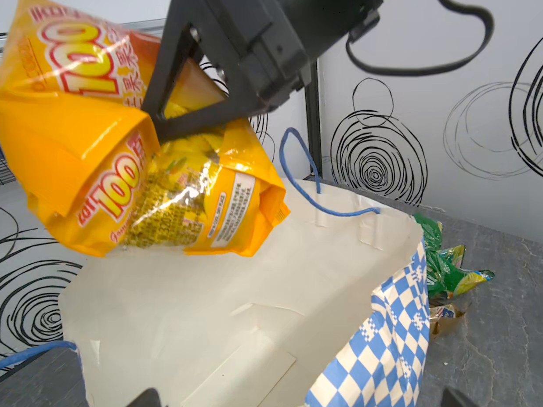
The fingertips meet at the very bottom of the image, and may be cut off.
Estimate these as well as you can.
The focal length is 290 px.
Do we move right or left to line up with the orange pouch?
left
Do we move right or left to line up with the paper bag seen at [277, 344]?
left
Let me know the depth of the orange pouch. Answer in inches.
6.9 inches
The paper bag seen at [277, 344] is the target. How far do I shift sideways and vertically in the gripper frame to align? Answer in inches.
left 1.2 inches; down 9.0 inches
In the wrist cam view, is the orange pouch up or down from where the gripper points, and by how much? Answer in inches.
up 1.2 inches
